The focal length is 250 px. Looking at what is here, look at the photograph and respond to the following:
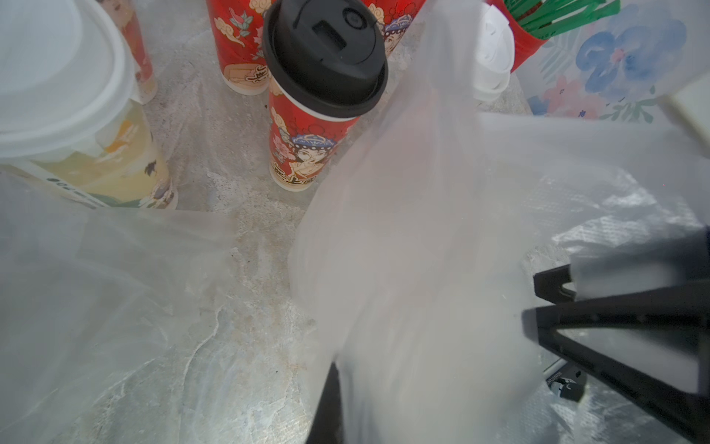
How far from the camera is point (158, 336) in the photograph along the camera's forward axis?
23.1 centimetres

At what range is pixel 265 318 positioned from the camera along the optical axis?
0.267 m

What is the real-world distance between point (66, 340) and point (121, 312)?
3.9cm

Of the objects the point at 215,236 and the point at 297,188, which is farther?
the point at 297,188

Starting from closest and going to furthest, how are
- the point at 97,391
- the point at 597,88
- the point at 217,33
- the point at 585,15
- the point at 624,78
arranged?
the point at 97,391 < the point at 217,33 < the point at 585,15 < the point at 624,78 < the point at 597,88

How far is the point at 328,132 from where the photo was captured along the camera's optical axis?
0.623 feet

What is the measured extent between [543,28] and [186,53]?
45.3 cm

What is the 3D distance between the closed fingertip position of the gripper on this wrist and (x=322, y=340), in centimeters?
20.2

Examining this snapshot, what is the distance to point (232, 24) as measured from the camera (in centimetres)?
23.4

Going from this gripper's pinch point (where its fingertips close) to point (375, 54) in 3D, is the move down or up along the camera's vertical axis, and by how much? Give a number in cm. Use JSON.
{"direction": "up", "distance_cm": 15.8}

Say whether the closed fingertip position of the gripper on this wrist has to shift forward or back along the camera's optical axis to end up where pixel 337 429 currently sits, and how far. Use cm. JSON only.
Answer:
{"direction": "back", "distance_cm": 3.3}

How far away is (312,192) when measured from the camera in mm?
321

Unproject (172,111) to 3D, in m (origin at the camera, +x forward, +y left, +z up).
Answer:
(0.283, 0.202, 0.122)

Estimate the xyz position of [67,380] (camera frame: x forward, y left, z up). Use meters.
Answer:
(0.204, 0.232, -0.119)

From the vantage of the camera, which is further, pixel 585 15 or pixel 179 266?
pixel 585 15

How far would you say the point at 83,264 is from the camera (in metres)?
0.223

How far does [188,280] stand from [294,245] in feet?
0.367

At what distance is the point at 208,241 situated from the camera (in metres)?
0.264

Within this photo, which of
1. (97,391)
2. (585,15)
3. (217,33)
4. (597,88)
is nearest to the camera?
(97,391)

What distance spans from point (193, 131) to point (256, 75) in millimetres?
95

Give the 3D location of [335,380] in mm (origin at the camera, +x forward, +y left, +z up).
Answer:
(79, 4, -46)

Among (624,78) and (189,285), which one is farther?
(624,78)

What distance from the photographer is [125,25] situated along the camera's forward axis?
204 millimetres

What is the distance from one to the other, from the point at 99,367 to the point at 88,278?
0.074 metres

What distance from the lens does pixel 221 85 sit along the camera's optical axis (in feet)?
1.022

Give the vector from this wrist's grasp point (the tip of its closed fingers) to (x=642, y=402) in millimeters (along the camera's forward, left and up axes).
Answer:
(12, -126, -20)

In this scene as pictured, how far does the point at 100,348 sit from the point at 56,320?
0.040m
